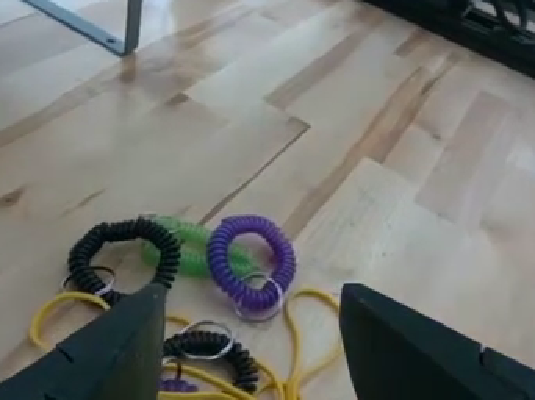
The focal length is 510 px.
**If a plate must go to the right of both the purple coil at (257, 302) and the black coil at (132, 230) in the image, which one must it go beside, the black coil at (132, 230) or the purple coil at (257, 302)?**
the purple coil

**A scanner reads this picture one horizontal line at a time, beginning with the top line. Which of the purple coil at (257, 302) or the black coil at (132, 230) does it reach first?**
the black coil

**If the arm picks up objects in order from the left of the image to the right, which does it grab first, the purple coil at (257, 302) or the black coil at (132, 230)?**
the black coil

